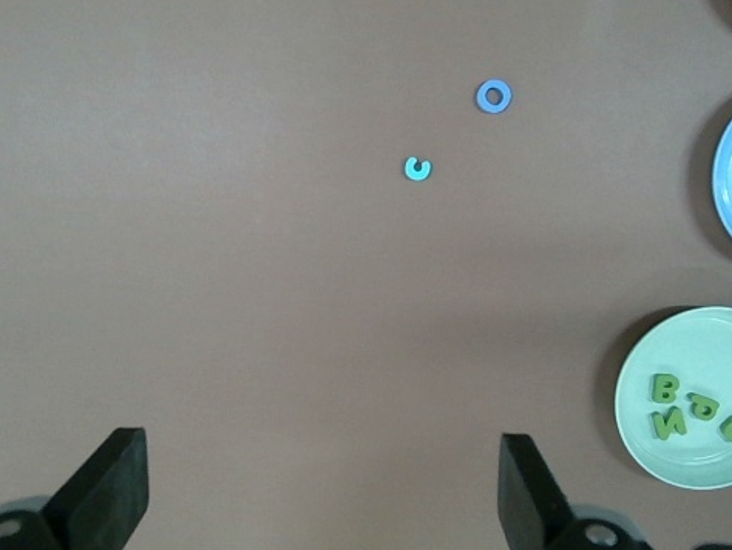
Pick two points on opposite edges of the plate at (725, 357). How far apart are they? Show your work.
Actual span ≈ 19.5 cm
Opposite edges: (708, 308), (708, 488)
Span in the image = 488 - 308 = 180 px
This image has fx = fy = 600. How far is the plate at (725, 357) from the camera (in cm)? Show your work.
Distance from the camera = focal length * actual span / span in the image = 600 * 19.5 / 180 = 65.0 cm
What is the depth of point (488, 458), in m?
0.651
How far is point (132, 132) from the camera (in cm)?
61.0
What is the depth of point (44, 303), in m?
0.628
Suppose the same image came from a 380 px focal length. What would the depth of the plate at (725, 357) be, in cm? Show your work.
Distance from the camera = focal length * actual span / span in the image = 380 * 19.5 / 180 = 41.2 cm
